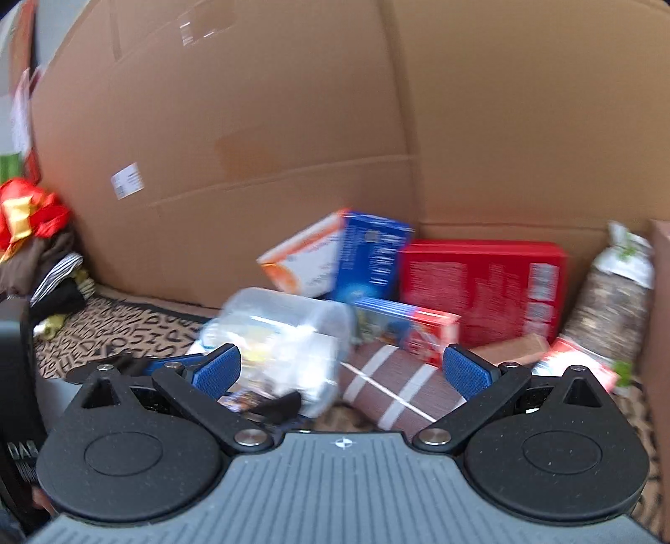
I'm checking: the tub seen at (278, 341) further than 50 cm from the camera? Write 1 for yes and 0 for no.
0
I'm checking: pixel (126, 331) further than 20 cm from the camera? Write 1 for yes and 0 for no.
1
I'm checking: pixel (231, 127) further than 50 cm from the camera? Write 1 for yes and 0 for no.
0
